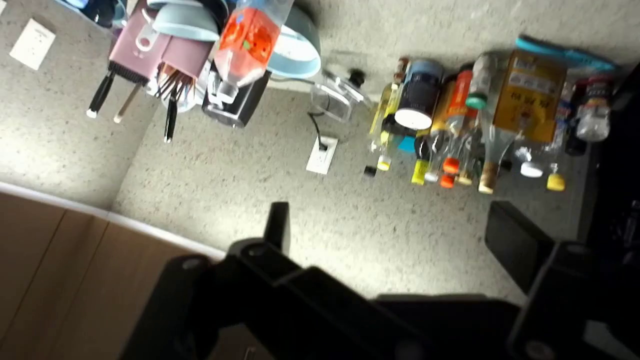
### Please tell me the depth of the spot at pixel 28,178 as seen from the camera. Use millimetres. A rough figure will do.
The image puts the spot at pixel 28,178 at a depth of 1093 mm.

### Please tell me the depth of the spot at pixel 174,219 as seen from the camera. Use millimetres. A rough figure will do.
The image puts the spot at pixel 174,219 at a depth of 1278 mm.

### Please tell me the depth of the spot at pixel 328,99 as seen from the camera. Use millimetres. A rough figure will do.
The image puts the spot at pixel 328,99 at a depth of 957 mm.

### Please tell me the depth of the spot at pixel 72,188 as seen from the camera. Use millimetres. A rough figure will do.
The image puts the spot at pixel 72,188 at a depth of 1209 mm.

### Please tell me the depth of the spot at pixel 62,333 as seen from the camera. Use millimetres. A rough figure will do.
The image puts the spot at pixel 62,333 at a depth of 855 mm.

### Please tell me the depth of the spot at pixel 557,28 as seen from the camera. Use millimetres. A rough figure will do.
The image puts the spot at pixel 557,28 at a depth of 452 mm.

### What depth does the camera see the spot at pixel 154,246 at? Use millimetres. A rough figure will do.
The spot at pixel 154,246 lies at roughly 864 mm from the camera.

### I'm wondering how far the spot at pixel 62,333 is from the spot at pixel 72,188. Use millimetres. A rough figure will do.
The segment joining the spot at pixel 72,188 and the spot at pixel 62,333 has a length of 532 mm.

